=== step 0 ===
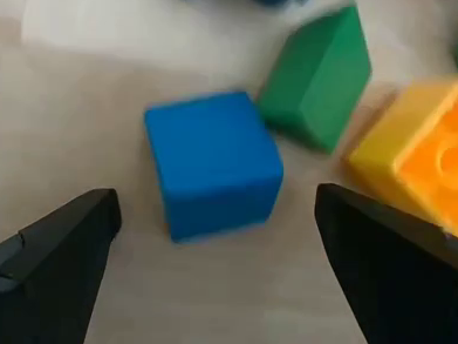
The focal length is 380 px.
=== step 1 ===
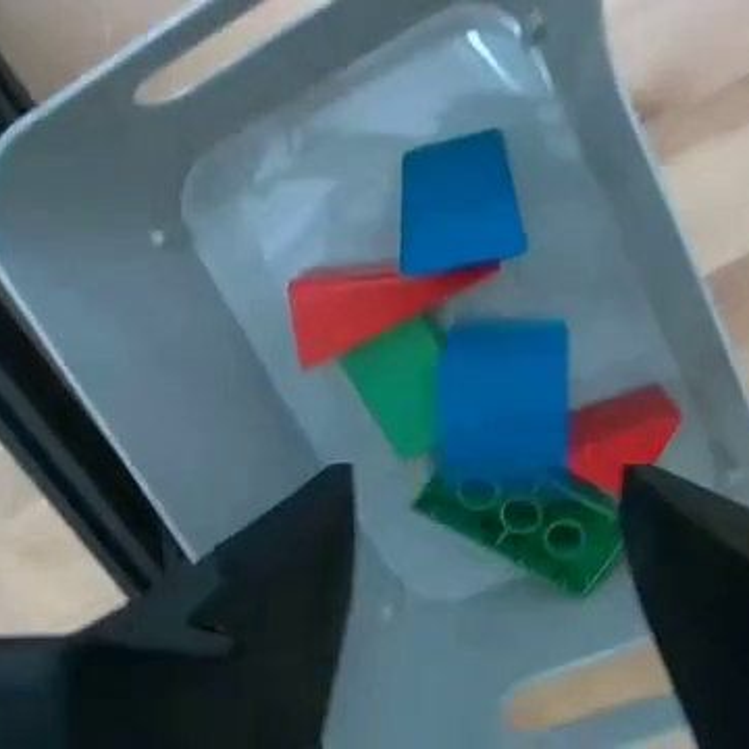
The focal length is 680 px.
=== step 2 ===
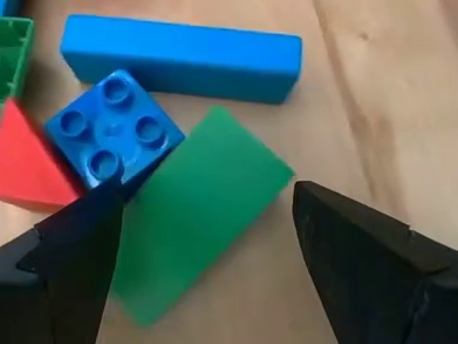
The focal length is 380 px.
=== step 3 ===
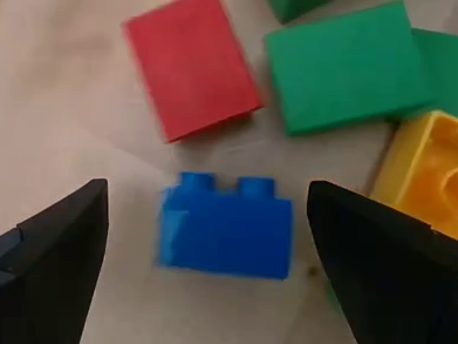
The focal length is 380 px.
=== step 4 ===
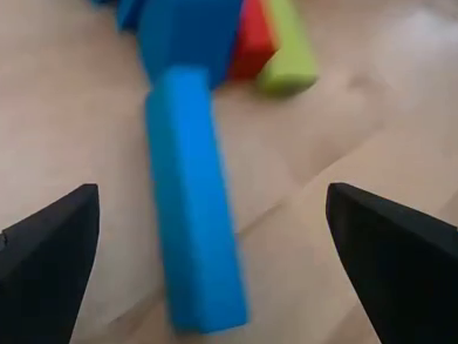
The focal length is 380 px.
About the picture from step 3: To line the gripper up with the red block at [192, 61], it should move 5 millimetres left and 39 millimetres up.
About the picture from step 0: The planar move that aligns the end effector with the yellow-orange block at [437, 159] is 60 millimetres right and 16 millimetres up.
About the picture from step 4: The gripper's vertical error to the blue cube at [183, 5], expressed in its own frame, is 54 millimetres up.
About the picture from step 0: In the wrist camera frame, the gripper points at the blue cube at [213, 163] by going up.
